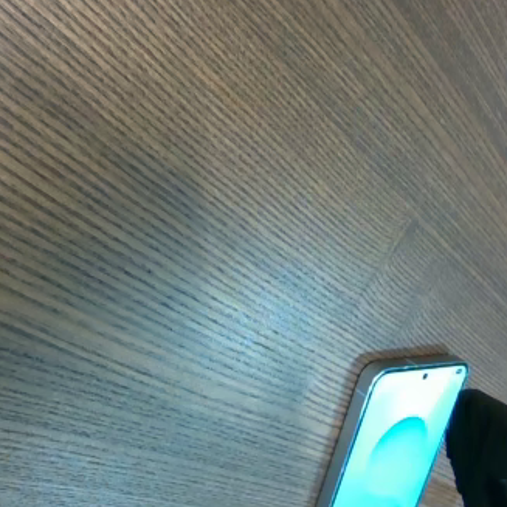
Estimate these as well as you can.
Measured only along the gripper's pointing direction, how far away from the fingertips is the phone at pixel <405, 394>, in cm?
I'd say 9.4 centimetres.
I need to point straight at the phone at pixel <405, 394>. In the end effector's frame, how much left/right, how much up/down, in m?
It's 0.086 metres right and 0.084 metres down in the gripper's frame.
